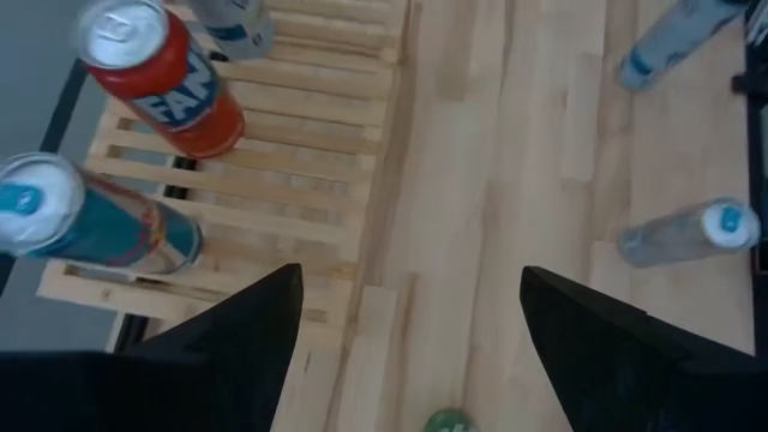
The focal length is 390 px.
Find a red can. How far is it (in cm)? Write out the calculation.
Pixel: (145, 58)
Edges: (130, 106), (194, 42)
Size in the image = √((194 - 130)² + (106 - 42)²) = 91 px
Actual size ≈ 5.7 cm
Distance from the camera = focal length · actual size / size in the image = 390 · 5.7 / 91 = 24.4 cm
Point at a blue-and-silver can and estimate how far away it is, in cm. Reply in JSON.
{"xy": [76, 217], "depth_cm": 18.9}
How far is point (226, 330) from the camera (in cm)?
6.6
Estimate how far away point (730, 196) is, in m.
0.50
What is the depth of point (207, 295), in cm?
31.2
